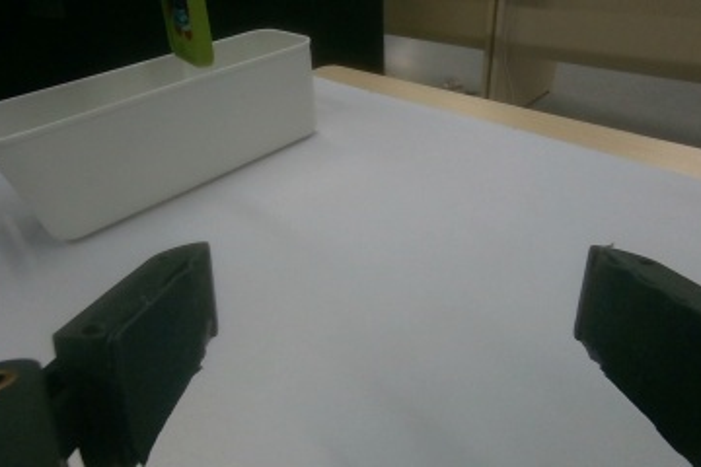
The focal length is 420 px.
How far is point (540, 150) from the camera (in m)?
0.382
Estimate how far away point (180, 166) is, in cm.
36.2
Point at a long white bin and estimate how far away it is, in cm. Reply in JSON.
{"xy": [102, 143], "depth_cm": 31.4}
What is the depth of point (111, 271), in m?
0.306
